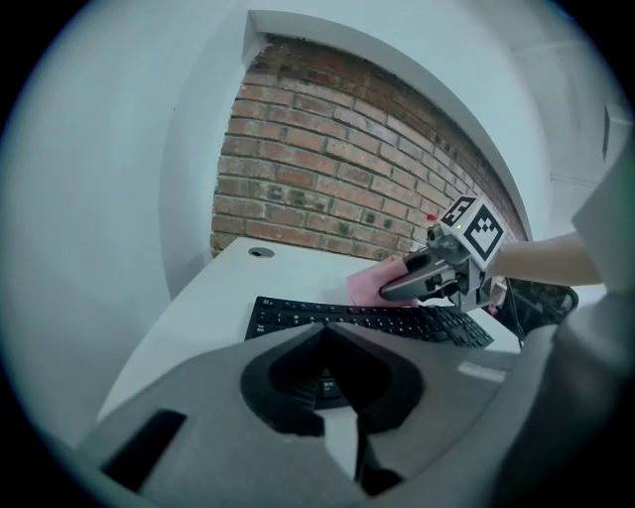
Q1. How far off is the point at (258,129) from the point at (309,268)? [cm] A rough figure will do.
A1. My estimate is 42 centimetres.

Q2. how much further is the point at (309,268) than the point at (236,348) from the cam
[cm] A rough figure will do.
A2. 30 centimetres, approximately.

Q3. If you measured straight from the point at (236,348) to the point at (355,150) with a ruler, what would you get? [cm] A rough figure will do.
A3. That's roughly 53 centimetres.

